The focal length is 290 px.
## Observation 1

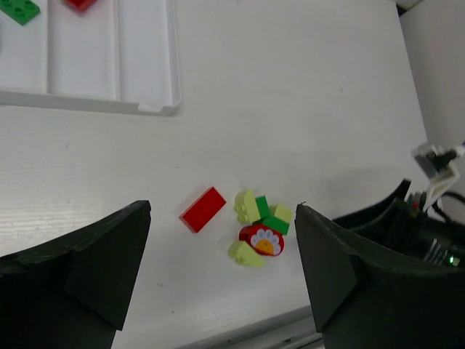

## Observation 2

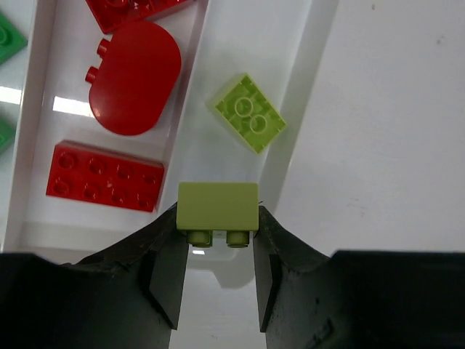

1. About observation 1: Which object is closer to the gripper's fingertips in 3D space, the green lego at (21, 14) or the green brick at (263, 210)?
The green brick.
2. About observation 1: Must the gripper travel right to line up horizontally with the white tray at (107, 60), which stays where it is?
No.
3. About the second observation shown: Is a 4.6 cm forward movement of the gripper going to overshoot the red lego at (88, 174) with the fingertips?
Yes.
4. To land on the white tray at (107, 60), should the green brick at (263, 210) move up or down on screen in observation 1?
Up.
